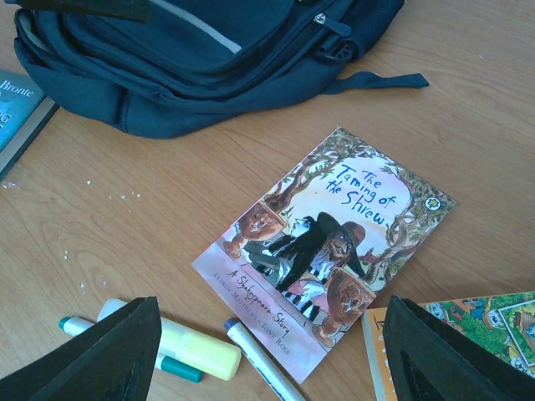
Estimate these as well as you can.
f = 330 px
Operator: Camera's-eye view: which sideways move, right or left, would carry the gripper clear of the teal book?
Robot: Right.
Operator: Which direction in the picture, left or right, would the teal book travel if it were pushed directly away from the gripper?
Robot: Left.
